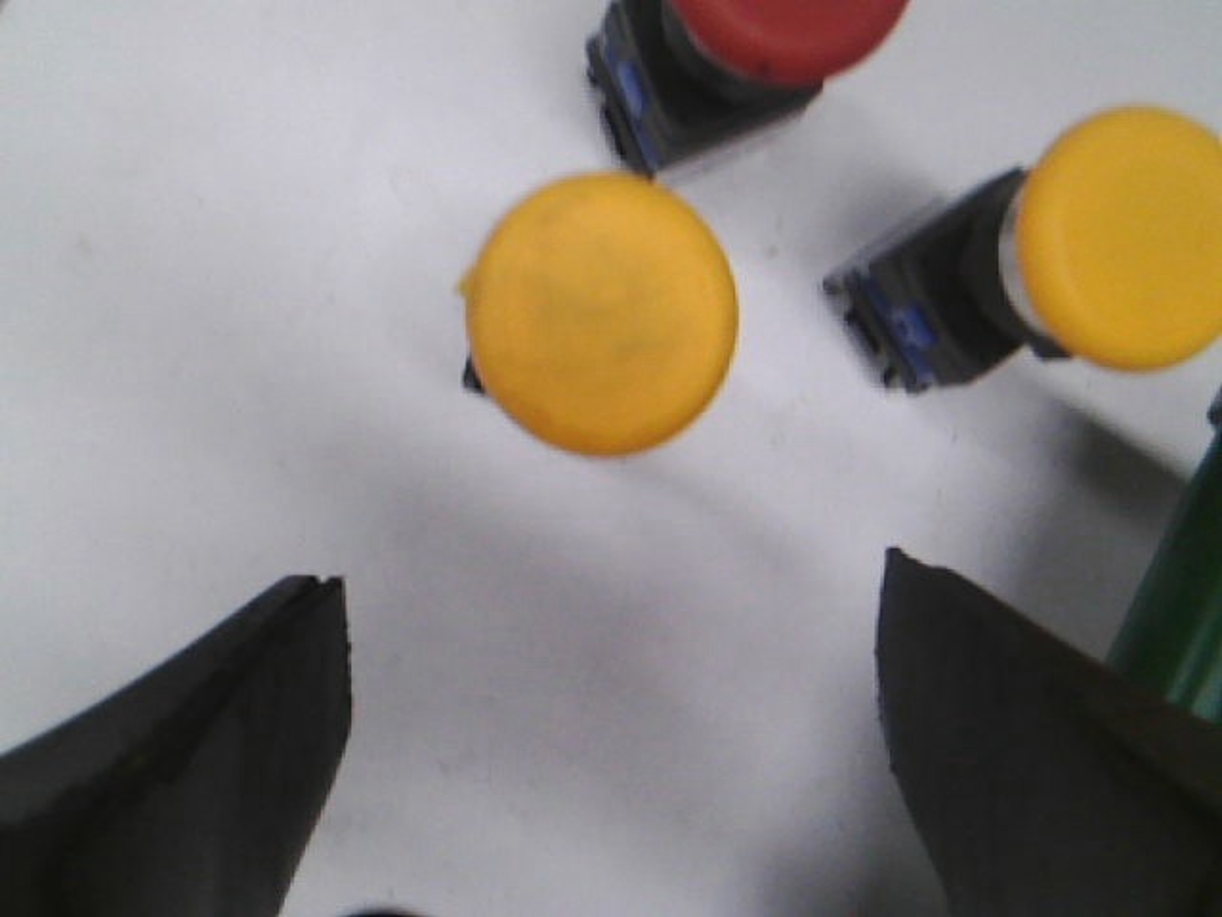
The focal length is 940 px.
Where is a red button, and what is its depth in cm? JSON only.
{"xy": [791, 42], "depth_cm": 13.3}
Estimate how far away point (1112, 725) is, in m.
0.08
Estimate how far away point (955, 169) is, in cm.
22.1
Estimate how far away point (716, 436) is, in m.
0.21
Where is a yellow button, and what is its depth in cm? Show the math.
Position in the image: (600, 287)
Endpoints: (505, 217), (700, 412)
Span in the image = √((700 - 505)² + (412 - 217)²) = 276 px
Actual span ≈ 3.8 cm
Distance = focal length · actual span / span in the image = 940 · 3.8 / 276 = 12.9 cm
